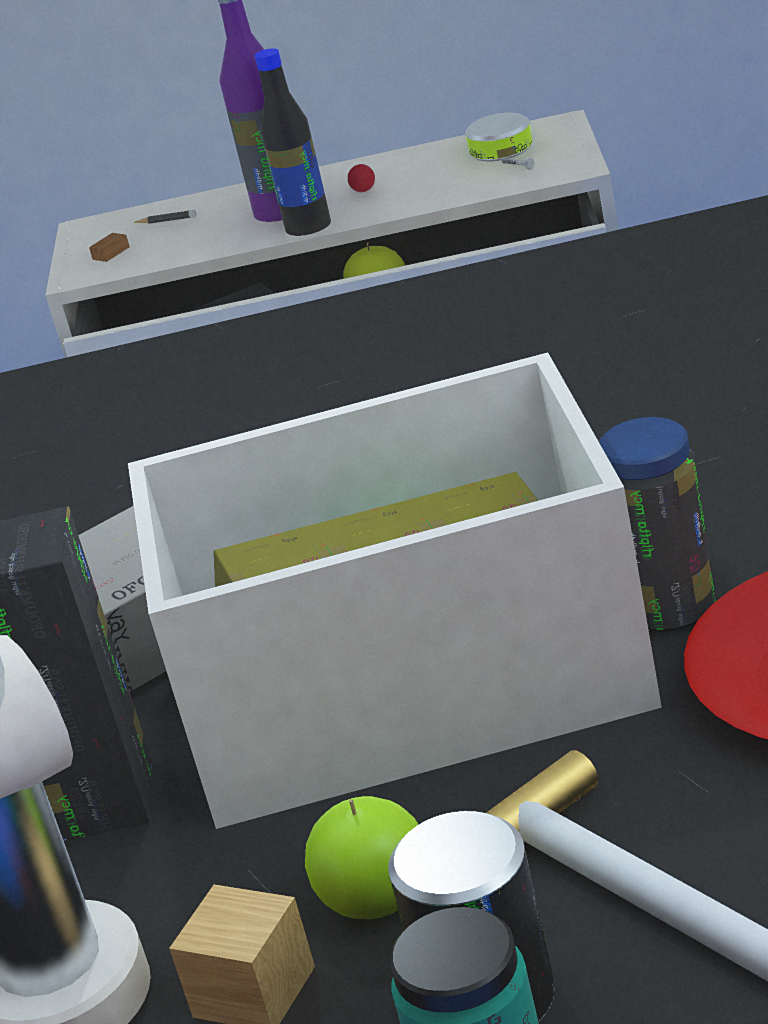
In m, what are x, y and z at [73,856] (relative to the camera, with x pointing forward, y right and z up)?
(1.383, -0.201, -0.224)

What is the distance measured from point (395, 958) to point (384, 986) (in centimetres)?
15.2

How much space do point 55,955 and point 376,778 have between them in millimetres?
260

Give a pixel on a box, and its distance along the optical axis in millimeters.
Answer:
[75,674], 1334 millimeters

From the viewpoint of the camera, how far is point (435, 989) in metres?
1.05

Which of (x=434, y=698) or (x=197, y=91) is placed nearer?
(x=434, y=698)

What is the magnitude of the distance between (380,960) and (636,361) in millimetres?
718

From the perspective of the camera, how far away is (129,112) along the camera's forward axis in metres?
3.62

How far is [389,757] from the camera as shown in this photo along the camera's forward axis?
137.3 centimetres

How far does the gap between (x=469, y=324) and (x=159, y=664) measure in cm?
53.7

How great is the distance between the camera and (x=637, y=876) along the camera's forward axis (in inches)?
48.06

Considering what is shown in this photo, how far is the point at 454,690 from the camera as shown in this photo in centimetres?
135.7

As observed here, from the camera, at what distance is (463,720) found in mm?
1369

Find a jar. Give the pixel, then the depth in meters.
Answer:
(664, 519), 1.409 meters

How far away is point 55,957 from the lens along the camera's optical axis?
1.21 meters

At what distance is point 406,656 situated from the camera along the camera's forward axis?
4.391 feet

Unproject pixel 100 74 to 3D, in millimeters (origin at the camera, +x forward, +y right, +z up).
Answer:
(3581, -476, 735)

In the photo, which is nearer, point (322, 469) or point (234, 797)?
point (234, 797)

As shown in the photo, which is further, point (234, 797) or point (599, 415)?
point (599, 415)
